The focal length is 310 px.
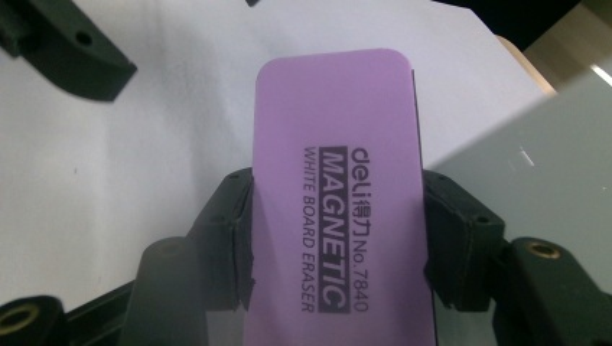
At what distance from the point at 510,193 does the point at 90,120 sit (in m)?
0.169

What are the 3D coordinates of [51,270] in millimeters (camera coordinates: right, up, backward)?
(-88, -34, -108)

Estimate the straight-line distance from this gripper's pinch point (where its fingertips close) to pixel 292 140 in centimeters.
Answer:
3.3

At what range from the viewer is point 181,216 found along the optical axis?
0.435ft

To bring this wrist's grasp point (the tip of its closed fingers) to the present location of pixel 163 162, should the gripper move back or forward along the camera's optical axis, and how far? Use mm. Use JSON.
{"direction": "forward", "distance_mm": 32}

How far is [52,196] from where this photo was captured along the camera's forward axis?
0.121 metres

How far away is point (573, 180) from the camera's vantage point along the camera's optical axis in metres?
0.077

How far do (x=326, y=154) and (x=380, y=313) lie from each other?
4.0cm

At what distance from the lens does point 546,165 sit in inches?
3.23

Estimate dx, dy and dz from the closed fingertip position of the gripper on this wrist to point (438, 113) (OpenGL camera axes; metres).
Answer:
(0.095, 0.053, -0.132)

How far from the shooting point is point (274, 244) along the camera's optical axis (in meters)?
0.080

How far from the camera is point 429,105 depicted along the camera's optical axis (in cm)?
24.6

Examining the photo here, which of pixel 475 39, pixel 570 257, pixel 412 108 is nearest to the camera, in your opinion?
pixel 570 257

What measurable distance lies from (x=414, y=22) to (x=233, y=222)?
1.101 feet

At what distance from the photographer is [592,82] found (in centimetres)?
7.9

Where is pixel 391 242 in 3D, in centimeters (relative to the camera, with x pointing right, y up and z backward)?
(2.1, -1.7, -7.5)

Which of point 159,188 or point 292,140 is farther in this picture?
point 159,188

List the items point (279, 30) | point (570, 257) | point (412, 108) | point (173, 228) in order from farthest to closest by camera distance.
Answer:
point (279, 30) → point (173, 228) → point (412, 108) → point (570, 257)

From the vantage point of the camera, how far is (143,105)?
0.158 m

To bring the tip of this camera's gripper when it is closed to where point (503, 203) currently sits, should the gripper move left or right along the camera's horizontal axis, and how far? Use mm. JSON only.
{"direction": "right", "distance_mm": 47}

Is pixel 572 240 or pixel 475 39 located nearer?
pixel 572 240

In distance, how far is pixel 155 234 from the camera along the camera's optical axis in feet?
0.411

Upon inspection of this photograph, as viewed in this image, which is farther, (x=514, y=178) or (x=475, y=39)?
(x=475, y=39)

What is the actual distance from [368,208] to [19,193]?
0.130 metres

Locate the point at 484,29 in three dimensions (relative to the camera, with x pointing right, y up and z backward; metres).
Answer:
(0.223, 0.179, -0.388)

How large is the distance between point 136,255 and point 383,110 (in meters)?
0.104

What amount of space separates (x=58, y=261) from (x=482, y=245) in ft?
0.436
